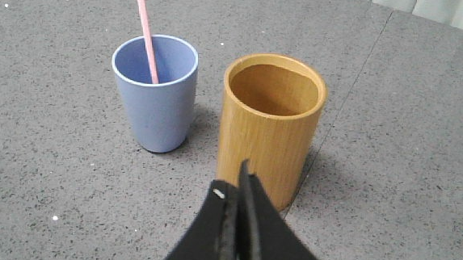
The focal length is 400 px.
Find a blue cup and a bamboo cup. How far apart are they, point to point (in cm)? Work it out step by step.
Blue cup: at (158, 109), depth ≈ 36.0 cm
Bamboo cup: at (275, 95), depth ≈ 36.7 cm
Gap across the image ≈ 10.7 cm
Depth gap = 36.7 − 36.0 = 0.7 cm
Straight-line distance = √(gap across the image² + depth gap²) = √(10.7² + 0.7²) = 10.7 cm
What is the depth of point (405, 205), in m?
0.396
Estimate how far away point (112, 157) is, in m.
0.412
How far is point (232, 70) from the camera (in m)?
0.325
